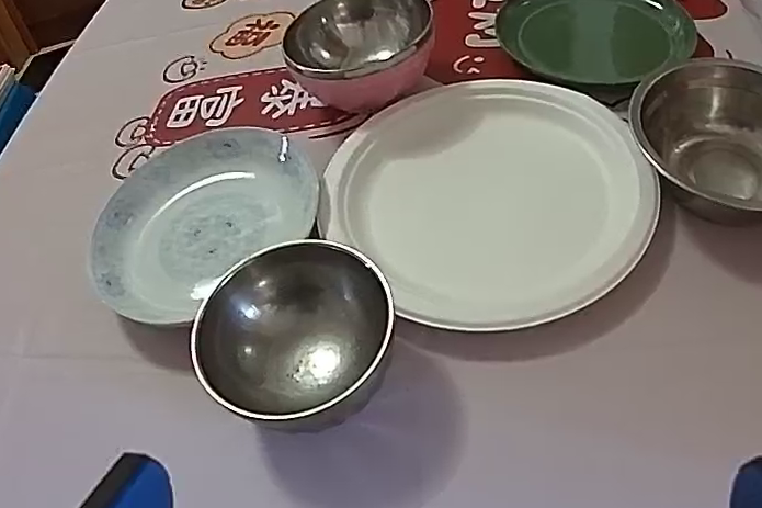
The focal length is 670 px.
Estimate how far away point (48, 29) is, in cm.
214.4
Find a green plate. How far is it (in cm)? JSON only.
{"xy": [594, 33], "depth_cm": 55.6}
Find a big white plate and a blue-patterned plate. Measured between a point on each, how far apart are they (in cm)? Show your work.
Big white plate: pixel (493, 203), depth ≈ 45.4 cm
Blue-patterned plate: pixel (203, 219), depth ≈ 46.7 cm
Difference across the image ≈ 21.0 cm
Depth difference = 46.7 - 45.4 = 1.3 cm
Distance = √(difference across the image² + depth difference²) = √(21.0² + 1.3²) = 21.0 cm
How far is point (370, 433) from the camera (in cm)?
36.0
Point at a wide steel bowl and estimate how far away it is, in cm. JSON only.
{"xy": [737, 140], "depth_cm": 46.0}
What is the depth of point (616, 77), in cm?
51.5
